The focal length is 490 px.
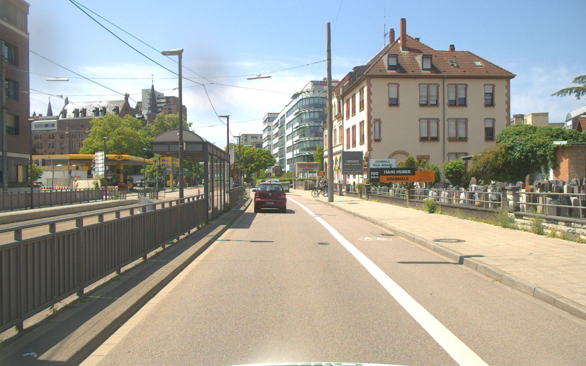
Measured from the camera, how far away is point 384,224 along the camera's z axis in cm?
1714

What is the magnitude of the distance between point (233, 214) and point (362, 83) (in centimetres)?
3276

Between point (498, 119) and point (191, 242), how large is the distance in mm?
45530

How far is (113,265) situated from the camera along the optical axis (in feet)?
23.3

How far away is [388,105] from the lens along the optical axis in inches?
1932

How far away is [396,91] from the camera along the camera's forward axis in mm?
49319

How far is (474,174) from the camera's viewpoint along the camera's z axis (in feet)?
122

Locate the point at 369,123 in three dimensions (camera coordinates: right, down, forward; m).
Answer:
(7.07, -5.31, 48.90)

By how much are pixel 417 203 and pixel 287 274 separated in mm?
16207

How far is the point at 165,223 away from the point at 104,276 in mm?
3617

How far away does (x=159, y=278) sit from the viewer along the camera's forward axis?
290 inches

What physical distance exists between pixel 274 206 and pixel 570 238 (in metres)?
14.3

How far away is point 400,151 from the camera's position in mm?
49247

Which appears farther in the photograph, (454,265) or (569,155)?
(569,155)

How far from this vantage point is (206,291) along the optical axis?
270 inches

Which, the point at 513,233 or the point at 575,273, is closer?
the point at 575,273

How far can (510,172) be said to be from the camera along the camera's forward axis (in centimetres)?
3582

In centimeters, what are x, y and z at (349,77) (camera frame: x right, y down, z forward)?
(608, -1158, 5864)

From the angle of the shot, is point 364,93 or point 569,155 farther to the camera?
point 364,93

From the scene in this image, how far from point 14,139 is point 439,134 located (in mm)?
39540

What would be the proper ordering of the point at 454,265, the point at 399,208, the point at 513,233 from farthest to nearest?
the point at 399,208, the point at 513,233, the point at 454,265

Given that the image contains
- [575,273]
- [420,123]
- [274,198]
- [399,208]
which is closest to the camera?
[575,273]

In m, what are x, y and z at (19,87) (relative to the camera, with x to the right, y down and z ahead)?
(-24.77, -7.85, 43.95)
